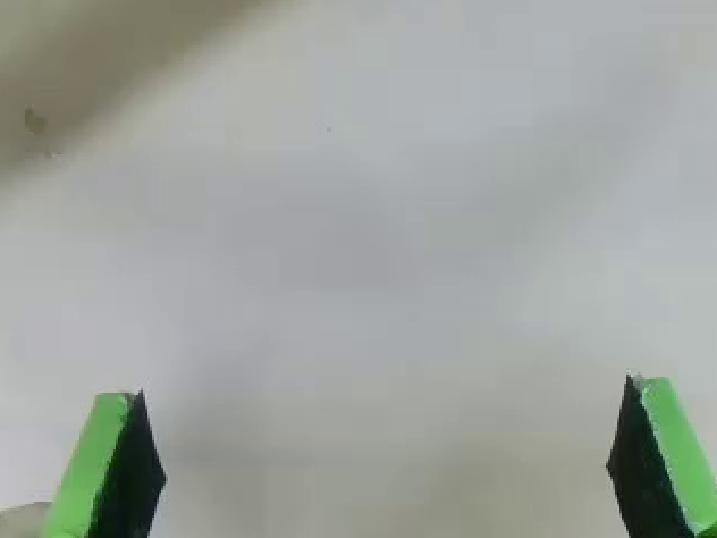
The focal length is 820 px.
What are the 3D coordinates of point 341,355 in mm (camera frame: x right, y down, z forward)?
(-5, 26, 243)

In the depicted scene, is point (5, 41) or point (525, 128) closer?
point (525, 128)

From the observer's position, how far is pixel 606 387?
0.763 feet

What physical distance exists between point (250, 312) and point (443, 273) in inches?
2.32

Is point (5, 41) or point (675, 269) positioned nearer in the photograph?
point (675, 269)

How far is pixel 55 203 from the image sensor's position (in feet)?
0.838

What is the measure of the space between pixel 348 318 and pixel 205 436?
5.8 centimetres

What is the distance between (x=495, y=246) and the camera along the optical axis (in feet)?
0.776

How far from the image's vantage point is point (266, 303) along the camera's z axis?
0.246 meters

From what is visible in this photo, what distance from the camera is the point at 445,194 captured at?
0.782 ft

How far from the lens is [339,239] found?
24.3cm

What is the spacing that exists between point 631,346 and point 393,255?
7.5cm

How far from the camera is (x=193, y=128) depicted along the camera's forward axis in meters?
0.248

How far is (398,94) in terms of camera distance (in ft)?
0.787

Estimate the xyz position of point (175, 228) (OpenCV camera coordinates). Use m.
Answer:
(-0.056, -0.012, 0.250)

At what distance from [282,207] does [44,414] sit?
106 millimetres

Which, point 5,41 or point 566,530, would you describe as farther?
point 5,41

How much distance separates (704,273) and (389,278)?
0.307 feet

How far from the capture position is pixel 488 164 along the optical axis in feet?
0.776

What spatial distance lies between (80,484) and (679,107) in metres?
0.194

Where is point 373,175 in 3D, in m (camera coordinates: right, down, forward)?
(0.004, -0.027, 0.241)
